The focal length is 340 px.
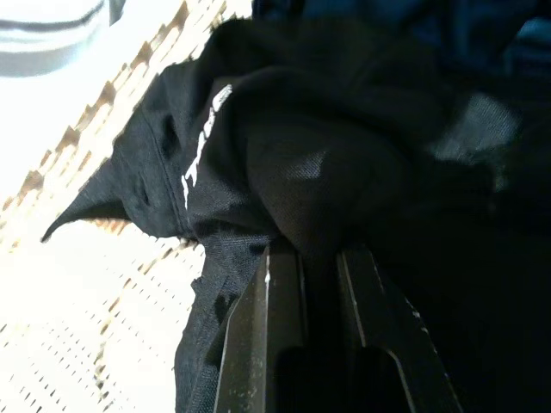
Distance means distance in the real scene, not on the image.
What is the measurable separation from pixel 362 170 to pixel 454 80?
0.05m

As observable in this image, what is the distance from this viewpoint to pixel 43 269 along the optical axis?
0.515 feet

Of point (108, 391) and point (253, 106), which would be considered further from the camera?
point (108, 391)

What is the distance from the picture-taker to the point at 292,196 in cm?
8.7

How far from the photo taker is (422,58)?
0.352ft

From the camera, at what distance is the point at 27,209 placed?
0.457 feet

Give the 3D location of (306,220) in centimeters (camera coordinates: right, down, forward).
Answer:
(0.9, 0.3, 8.7)

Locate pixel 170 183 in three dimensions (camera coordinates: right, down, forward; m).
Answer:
(-0.037, -0.009, 0.121)

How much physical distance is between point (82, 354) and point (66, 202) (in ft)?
0.25

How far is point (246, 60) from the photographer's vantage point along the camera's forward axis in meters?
0.12

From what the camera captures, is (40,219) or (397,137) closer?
(397,137)

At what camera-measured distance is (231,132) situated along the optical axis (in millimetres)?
93

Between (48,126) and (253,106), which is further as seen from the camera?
(48,126)

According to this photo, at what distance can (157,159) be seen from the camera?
122 mm

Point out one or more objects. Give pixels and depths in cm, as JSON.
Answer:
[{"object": "black garment", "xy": [284, 138], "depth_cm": 9.1}]

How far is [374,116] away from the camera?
98mm

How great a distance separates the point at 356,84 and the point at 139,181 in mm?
84

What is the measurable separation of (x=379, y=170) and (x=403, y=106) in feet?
0.08
